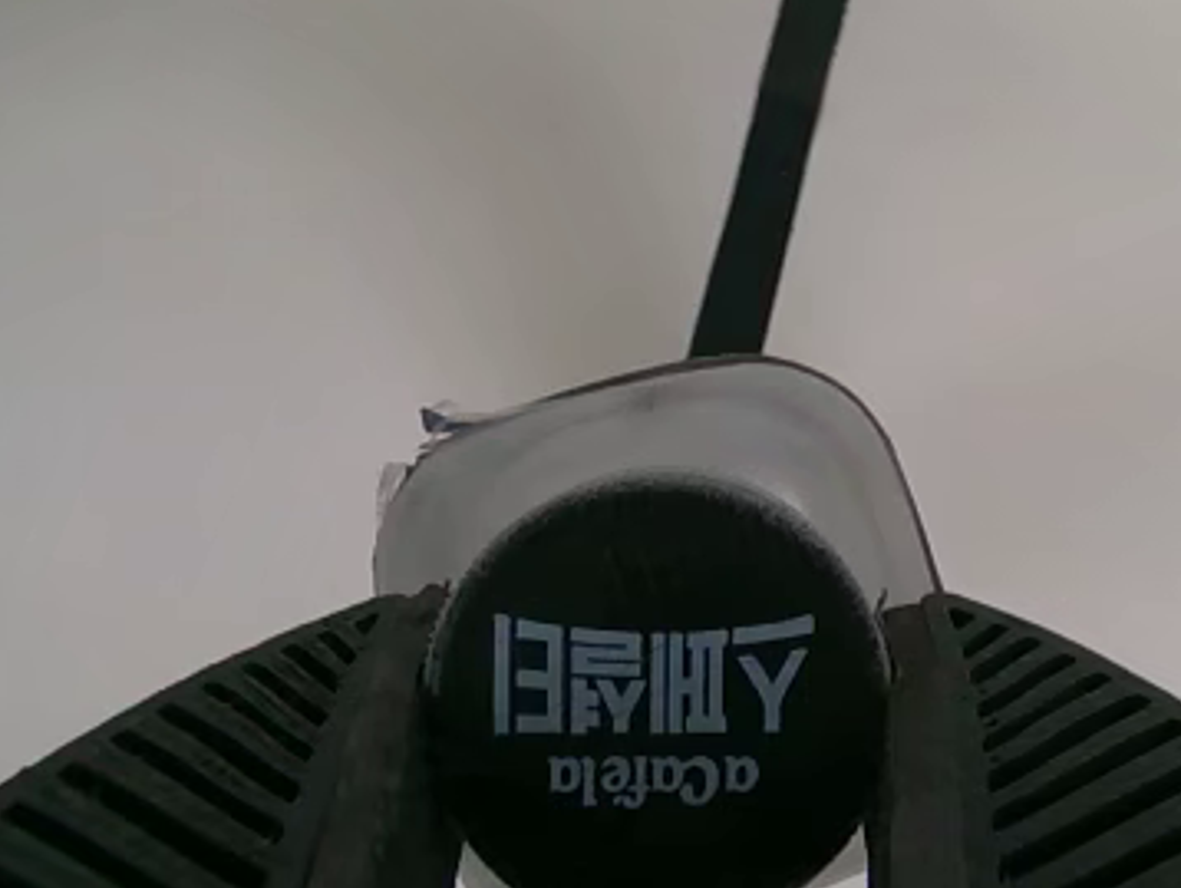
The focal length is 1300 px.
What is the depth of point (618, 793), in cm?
10.5
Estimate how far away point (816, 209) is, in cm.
36.5
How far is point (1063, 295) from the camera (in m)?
0.374
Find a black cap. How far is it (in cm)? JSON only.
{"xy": [661, 651], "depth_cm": 10.4}
